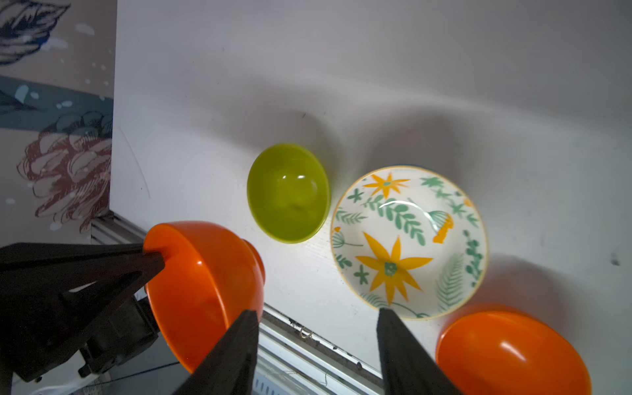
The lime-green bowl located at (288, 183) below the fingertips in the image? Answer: no
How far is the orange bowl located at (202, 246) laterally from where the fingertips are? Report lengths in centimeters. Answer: left by 7.3 centimeters
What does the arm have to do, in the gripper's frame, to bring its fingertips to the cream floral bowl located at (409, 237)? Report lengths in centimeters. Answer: right by 9.3 centimeters; down by 4.8 centimeters; forward by 12.1 centimeters
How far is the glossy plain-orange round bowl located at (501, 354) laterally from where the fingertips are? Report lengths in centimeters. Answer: right by 19.3 centimeters
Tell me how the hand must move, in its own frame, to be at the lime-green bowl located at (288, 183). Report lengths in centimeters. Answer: left by 3.9 centimeters; down by 3.0 centimeters; forward by 21.0 centimeters
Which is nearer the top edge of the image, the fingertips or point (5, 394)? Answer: the fingertips
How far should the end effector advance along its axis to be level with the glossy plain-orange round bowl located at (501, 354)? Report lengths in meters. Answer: 0.077 meters
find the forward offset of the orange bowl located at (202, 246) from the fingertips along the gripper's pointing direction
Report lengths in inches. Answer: 2.0 inches
